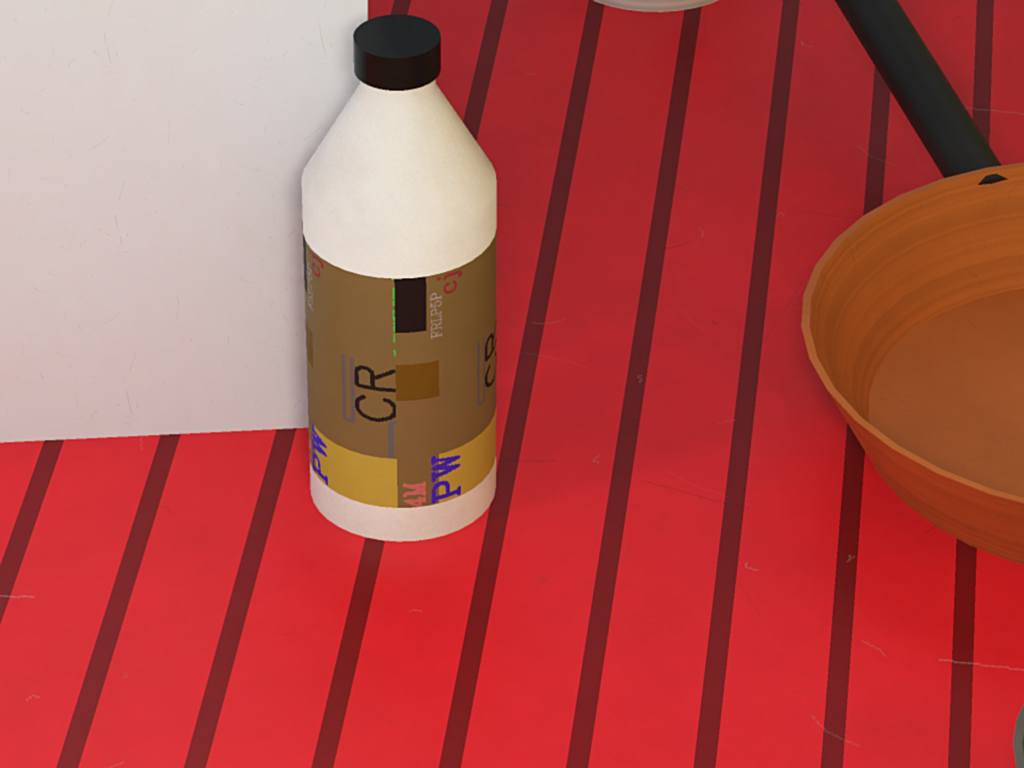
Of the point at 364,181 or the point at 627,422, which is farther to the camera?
the point at 627,422

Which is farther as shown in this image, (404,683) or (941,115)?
(941,115)

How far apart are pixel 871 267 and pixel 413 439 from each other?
8.65 inches

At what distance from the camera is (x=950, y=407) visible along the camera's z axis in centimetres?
155.0

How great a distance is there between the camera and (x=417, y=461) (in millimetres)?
1467

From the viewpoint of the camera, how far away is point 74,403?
1.53 meters

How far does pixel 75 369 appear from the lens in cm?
152.1

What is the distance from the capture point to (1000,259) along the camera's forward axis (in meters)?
1.61

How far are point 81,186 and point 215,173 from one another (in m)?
0.05

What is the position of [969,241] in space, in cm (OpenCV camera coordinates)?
(17.9, -5.6, 160.9)

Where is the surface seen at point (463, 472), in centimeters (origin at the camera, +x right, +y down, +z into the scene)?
(-1.7, 3.2, 148.0)

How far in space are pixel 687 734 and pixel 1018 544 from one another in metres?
0.15

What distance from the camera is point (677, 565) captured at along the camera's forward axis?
1476 millimetres

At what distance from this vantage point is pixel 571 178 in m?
1.69

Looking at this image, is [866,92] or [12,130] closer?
[12,130]

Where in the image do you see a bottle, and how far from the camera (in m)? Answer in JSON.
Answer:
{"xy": [400, 299], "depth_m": 1.427}

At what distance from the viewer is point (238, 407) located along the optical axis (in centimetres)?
153.7

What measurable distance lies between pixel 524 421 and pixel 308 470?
0.09 meters
